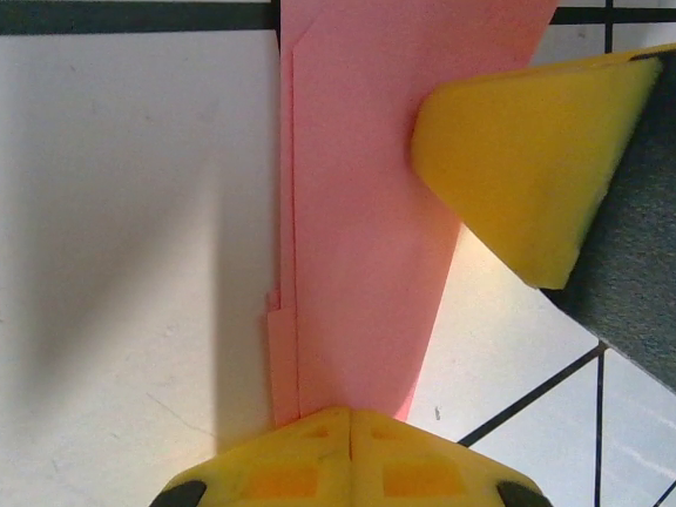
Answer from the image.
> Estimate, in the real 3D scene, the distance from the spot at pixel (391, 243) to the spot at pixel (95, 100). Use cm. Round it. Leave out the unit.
6
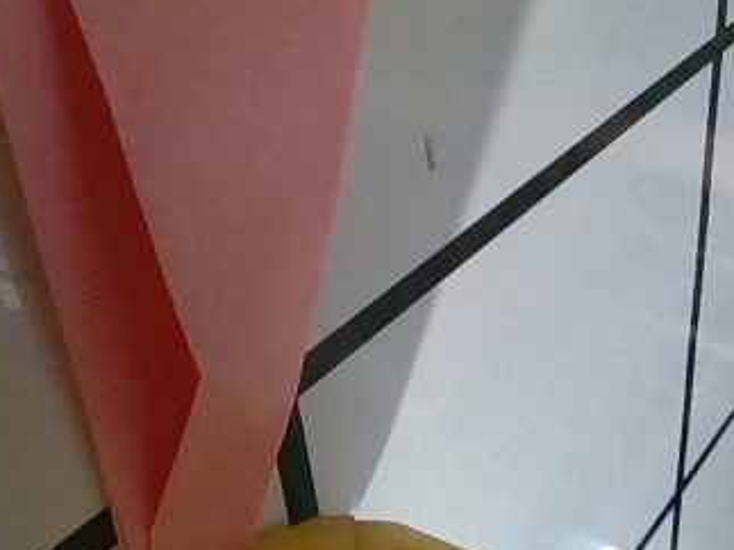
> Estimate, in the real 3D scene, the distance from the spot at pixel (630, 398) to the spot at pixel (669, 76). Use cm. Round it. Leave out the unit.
6
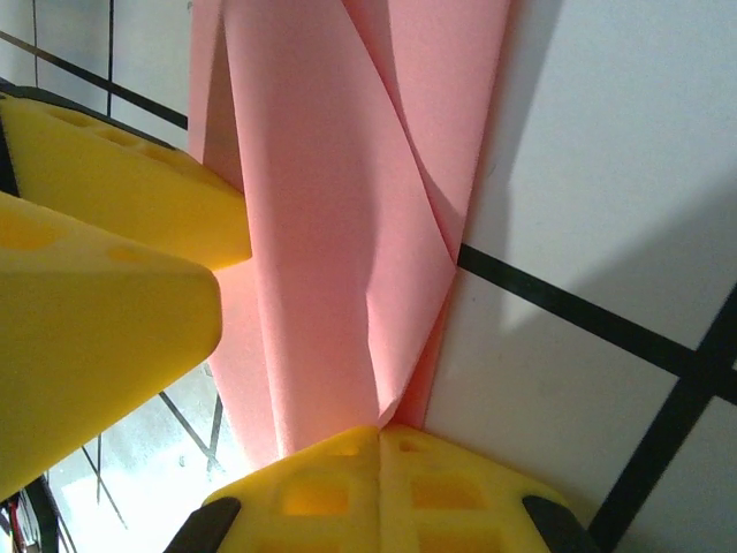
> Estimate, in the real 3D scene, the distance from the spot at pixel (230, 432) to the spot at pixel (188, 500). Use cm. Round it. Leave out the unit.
5
